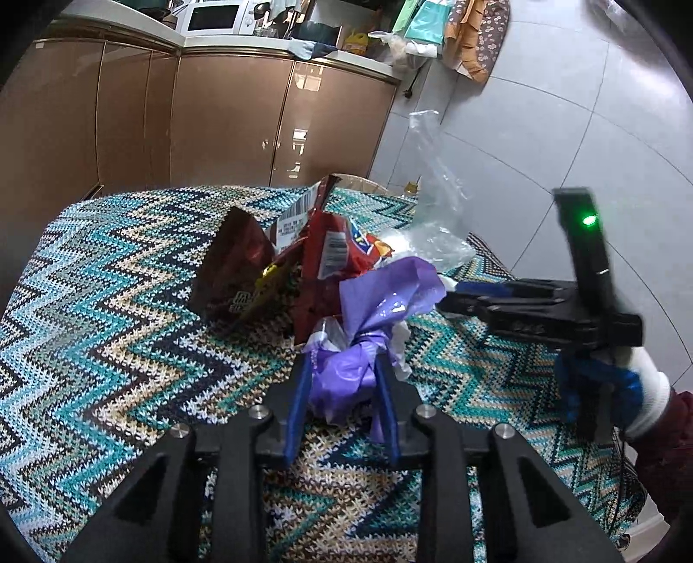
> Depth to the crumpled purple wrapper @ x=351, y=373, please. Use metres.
0.108 metres
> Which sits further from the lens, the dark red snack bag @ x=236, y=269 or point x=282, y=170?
point x=282, y=170
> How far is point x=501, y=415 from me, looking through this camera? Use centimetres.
15.9 centimetres
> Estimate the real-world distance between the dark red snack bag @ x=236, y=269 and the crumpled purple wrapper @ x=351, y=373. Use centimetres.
7.3 centimetres
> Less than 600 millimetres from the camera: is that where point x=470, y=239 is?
yes
